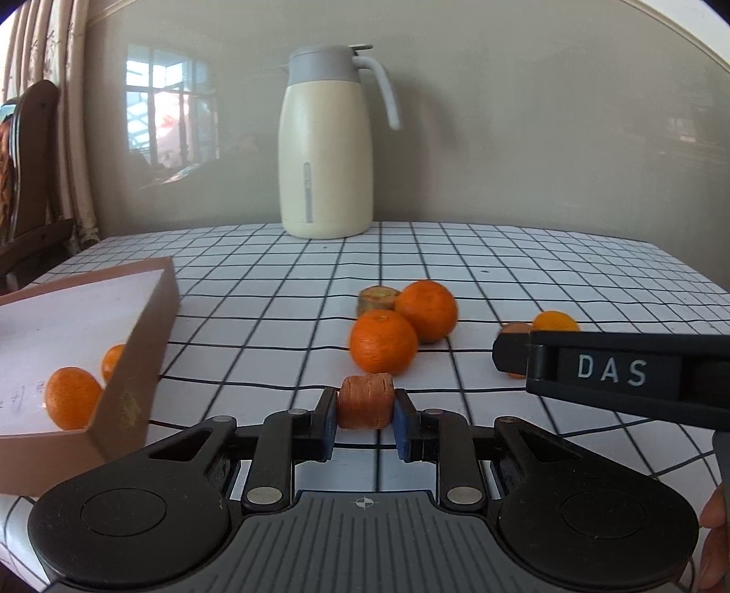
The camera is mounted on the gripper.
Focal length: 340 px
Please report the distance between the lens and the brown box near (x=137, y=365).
155 millimetres

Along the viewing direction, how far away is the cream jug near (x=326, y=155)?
393 millimetres

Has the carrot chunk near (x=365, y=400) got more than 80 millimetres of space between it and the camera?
yes

